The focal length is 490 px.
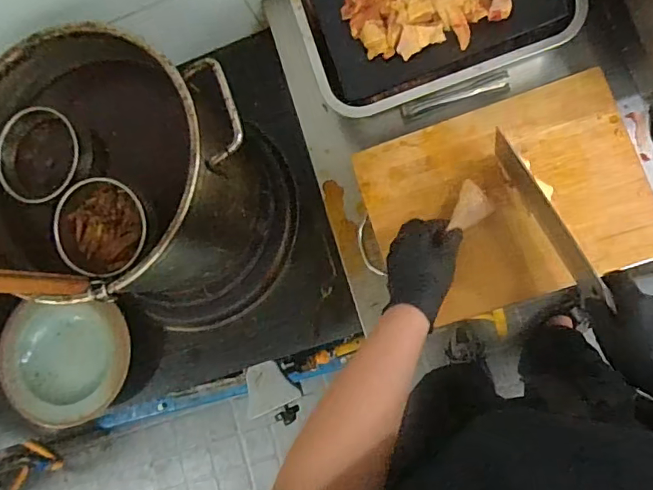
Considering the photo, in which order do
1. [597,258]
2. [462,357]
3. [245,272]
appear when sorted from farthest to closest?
[462,357]
[245,272]
[597,258]

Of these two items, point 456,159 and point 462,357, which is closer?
point 456,159

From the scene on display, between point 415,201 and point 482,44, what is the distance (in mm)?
221

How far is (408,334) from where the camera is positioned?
19.98 inches

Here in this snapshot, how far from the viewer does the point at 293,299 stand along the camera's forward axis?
30.73 inches

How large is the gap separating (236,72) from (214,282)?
0.32m

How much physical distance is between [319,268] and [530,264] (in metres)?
0.32

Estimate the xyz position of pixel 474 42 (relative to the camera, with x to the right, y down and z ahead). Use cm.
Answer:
(19.4, -26.3, 63.0)

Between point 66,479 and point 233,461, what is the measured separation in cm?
49.4

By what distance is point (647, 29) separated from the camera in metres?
0.54

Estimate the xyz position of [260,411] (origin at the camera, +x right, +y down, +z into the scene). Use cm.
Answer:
(-10.2, 26.4, 79.3)

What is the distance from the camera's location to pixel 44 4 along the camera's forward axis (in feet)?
3.27

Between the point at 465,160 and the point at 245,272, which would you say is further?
the point at 245,272

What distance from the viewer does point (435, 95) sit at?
26.02 inches

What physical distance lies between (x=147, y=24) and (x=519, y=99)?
54.0cm

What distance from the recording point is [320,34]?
0.66 metres

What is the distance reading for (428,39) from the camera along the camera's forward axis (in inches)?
24.82

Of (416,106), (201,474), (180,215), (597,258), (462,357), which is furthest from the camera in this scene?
(201,474)

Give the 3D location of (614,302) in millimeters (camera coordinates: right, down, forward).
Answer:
(287, 57, 465)

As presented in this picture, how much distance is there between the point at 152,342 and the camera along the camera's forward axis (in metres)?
0.80

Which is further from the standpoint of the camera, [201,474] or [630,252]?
[201,474]

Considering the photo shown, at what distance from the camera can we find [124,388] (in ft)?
2.59

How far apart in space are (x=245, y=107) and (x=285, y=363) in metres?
0.41
